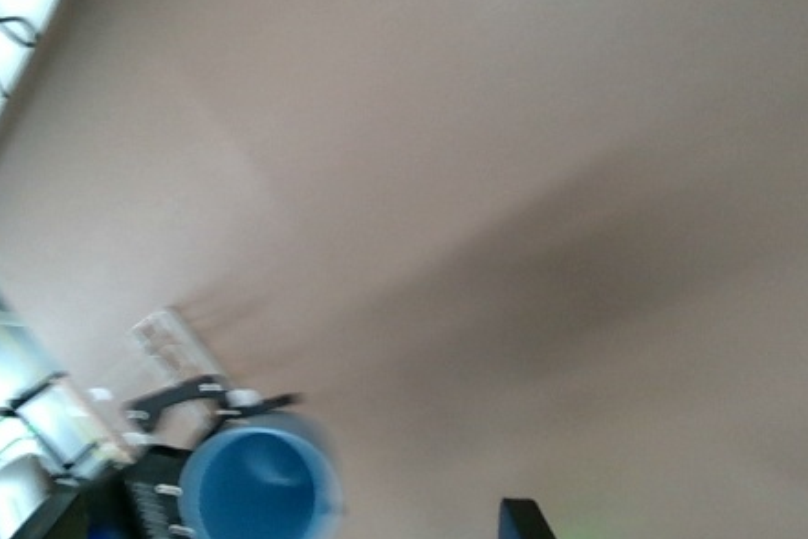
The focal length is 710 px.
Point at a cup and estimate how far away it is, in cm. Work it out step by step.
Position in the image: (255, 494)
Edges: (184, 466), (332, 524)
Apparent size = √((332 − 184)² + (524 − 466)²) = 159 px
Physical size ≈ 8.5 cm
Depth = focal length × physical size / apparent size = 710 × 8.5 / 159 = 38.0 cm
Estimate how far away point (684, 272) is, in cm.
62.5
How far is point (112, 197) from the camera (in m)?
1.021
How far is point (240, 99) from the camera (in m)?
0.798
